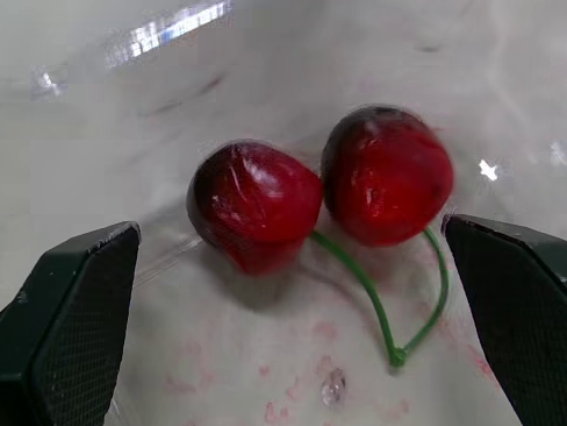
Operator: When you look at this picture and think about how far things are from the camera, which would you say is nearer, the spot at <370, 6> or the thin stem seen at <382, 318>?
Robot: The thin stem seen at <382, 318>
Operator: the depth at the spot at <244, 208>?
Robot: 10.1 centimeters
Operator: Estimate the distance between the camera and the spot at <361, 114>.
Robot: 11.0 centimeters
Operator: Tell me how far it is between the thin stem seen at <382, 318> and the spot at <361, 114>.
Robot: 5.3 centimeters
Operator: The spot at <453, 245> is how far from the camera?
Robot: 10.8 centimeters
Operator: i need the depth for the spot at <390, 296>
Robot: 12.4 centimeters
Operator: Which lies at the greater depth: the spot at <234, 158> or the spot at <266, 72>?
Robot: The spot at <266, 72>
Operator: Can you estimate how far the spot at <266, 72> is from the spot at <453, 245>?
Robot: 7.3 centimeters
